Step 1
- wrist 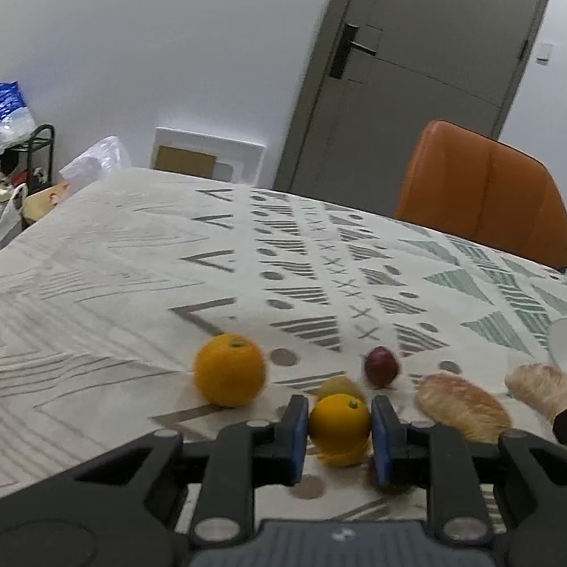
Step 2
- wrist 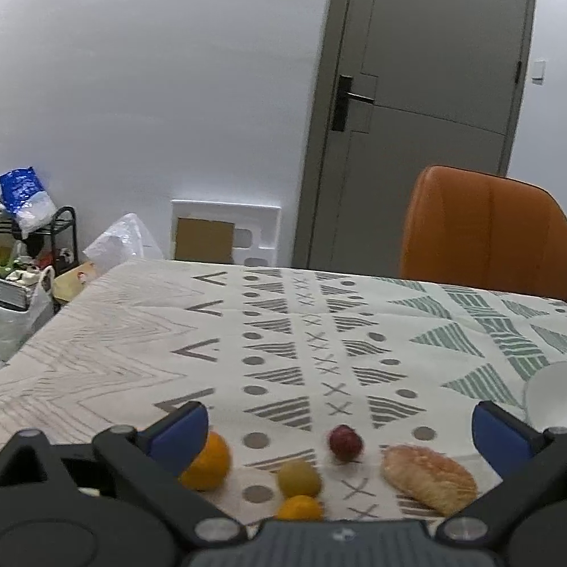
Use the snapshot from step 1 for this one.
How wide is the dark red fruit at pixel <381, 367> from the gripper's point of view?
About 0.022 m.
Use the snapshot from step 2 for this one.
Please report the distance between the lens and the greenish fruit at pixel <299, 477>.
The camera is 0.227 m from the greenish fruit at pixel <299, 477>.
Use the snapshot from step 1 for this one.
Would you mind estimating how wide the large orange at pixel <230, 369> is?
I'd estimate 0.038 m.
